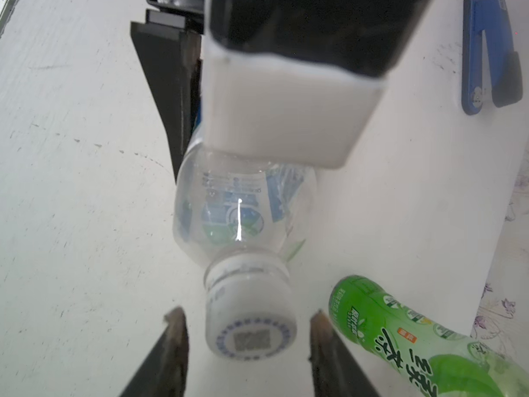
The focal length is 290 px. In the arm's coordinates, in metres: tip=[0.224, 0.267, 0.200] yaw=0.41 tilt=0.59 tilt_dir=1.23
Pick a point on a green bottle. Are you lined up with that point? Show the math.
Green bottle: at (477, 387)
Where the gripper would land: (247, 330)
Offset right in the image ≈ 0.204 m
Offset up in the image ≈ -0.107 m
Image right, in the arm's axes = (cos(yaw), sin(yaw)) = (cos(0.41), sin(0.41)) = (0.917, 0.399)
Image up, in the arm's axes = (-sin(yaw), cos(yaw)) = (-0.399, 0.917)
Move = offset right · image right + offset up · image up = 0.204 · (0.917, 0.399) + (-0.107) · (-0.399, 0.917) = (0.230, -0.017) m
New position = tip + move = (0.224, 0.267) + (0.230, -0.017) = (0.454, 0.250) m
Length of the move = √(0.230² + (-0.017)²) = 0.231 m
Lined up (within 0.02 m)? 0.231 ≥ 0.02, so no
